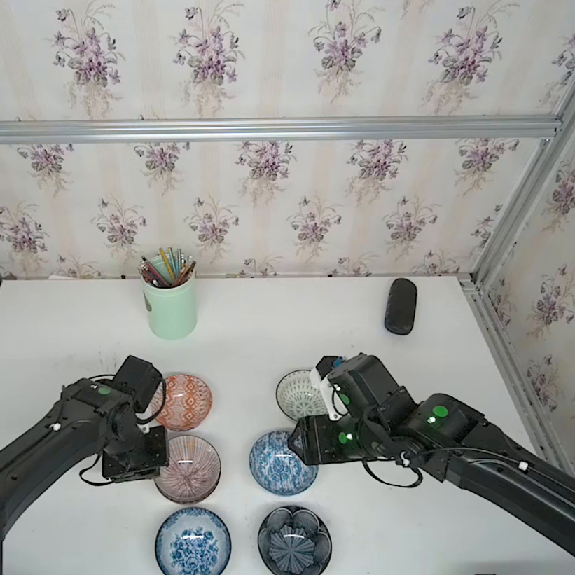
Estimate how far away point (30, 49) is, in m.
0.89
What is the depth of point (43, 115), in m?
0.98
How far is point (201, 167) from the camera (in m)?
1.07
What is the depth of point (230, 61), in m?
0.91
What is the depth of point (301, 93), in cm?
95.3
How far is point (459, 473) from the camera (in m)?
0.52
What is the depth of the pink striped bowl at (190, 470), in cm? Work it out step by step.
Actual size: about 11.4 cm
Edge pixels: (178, 502), (202, 437)
Apparent size = sqrt((202 - 178)^2 + (502 - 437)^2) = 69 px
Focal length: about 510 px
Depth = focal length * actual size / apparent size = 510 * 11.4 / 69 = 84.3 cm
